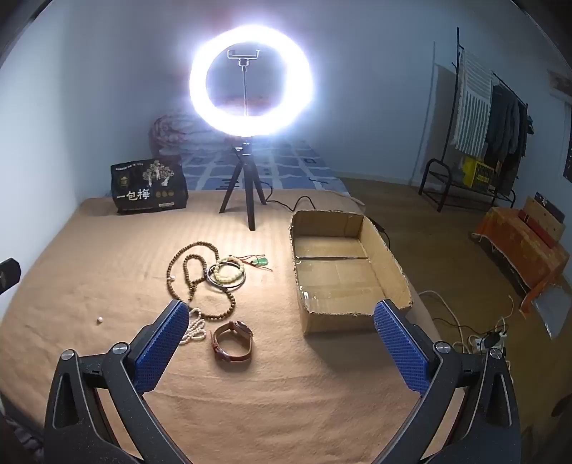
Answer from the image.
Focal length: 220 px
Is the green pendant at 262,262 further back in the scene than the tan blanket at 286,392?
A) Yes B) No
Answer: A
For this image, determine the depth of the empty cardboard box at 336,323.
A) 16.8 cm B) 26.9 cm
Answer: B
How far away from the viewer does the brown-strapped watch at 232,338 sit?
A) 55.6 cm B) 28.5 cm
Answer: B
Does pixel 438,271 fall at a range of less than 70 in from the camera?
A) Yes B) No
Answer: A
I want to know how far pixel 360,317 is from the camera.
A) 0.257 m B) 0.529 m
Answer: A
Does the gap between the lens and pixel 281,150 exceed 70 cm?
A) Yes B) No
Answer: A
